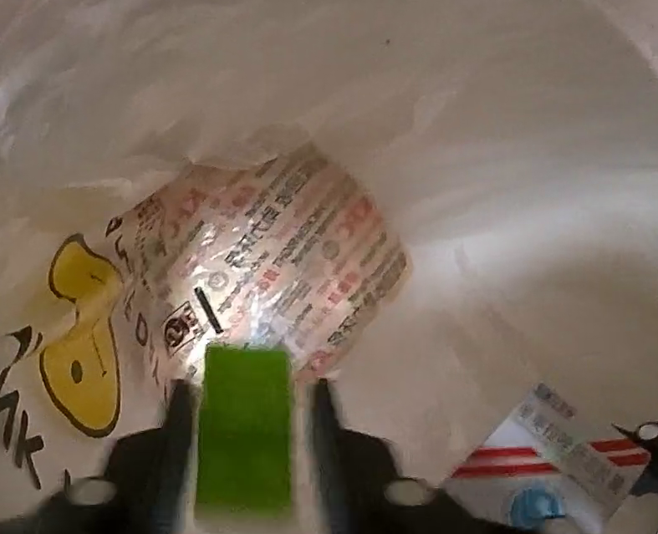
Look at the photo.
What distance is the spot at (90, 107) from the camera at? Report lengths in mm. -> The estimated depth of the spot at (90, 107) from the camera is 89 millimetres.
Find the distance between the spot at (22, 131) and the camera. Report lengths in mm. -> The camera sees the spot at (22, 131) at a depth of 73 millimetres.
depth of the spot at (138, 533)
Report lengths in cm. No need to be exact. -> Along the camera's viewing axis, the spot at (138, 533) is 7 centimetres out.
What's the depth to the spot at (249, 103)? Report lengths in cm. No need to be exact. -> The distance between the lens and the spot at (249, 103) is 17 centimetres.
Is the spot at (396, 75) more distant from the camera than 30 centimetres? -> Nope.
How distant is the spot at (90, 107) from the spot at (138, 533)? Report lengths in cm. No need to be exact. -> The vector from the spot at (138, 533) to the spot at (90, 107) has a length of 8 centimetres.
